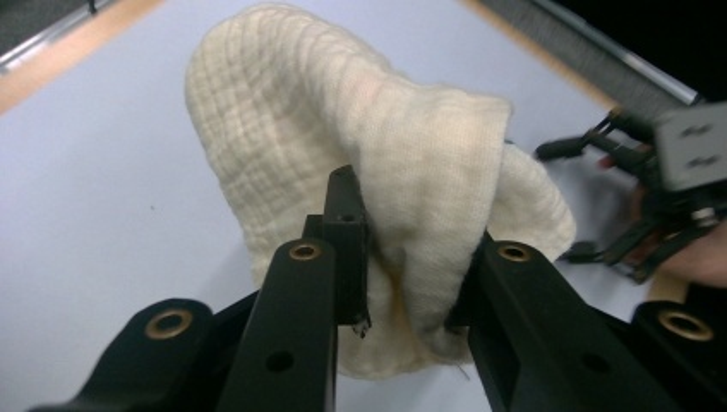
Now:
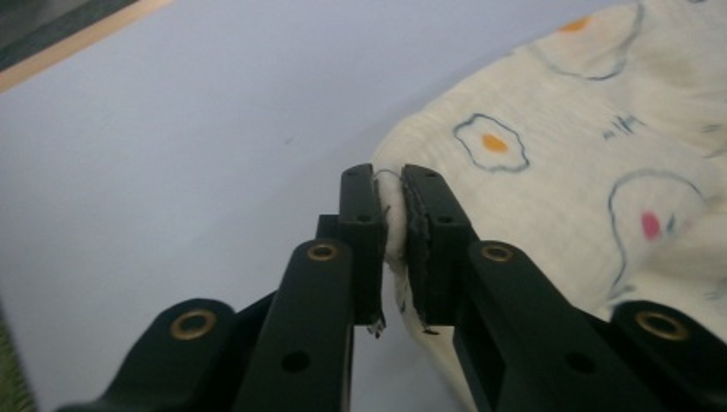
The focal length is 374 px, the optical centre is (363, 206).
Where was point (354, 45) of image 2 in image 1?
[184, 129]
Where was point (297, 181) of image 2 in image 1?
[163, 236]
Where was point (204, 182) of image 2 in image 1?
[93, 251]
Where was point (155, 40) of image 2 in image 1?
[11, 144]
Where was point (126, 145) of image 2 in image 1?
[14, 236]
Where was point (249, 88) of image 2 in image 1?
[110, 174]
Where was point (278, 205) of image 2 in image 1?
[154, 255]
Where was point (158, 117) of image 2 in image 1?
[37, 209]
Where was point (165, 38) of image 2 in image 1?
[21, 141]
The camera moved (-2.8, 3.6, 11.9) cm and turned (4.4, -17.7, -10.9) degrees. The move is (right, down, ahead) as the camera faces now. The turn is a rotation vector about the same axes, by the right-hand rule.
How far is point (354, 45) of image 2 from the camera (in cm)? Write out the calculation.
Match in image 1: (184, 129)
Lens distortion: small
Without the rotation = (184, 129) rotated by (-4.4, 17.7, 10.9) degrees = (325, 145)
Disparity in y = 145 − 45 = 100 px
Pixels from centre = 145 − 206 = -61 px
Depth = (focal length × move down − pixels from centre × move ahead) ÷ disparity = (374 × 3.6 − (-61) × 11.9) ÷ 100 = (1346.4 − (-725.9)) ÷ 100 = 2072.3 ÷ 100 = 20.7 cm
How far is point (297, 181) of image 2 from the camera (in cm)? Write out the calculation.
Match in image 1: (163, 236)
Lens distortion: small
Without the rotation = (163, 236) rotated by (-4.4, 17.7, 10.9) degrees = (289, 236)
Disparity in y = 236 − 181 = 55 px
Pixels from centre = 236 − 206 = 30 px
Depth = (focal length × move down − pixels from centre × move ahead) ÷ disparity = (374 × 3.6 − 30 × 11.9) ÷ 55 = (1346.4 − 357) ÷ 55 = 989.4 ÷ 55 = 18.0 cm
